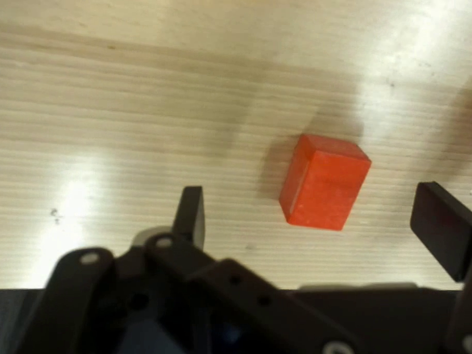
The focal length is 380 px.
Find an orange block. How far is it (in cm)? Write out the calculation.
Pixel: (329, 187)
Opposite edges: (310, 227), (338, 139)
Size in pixels = sqrt((338 - 310)^2 + (227 - 139)^2) = 92 px
Real size ≈ 4.5 cm
Depth = focal length * real size / size in pixels = 380 * 4.5 / 92 = 18.6 cm
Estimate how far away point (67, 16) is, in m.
0.155
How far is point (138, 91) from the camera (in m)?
0.171
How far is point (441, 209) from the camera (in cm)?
14.1
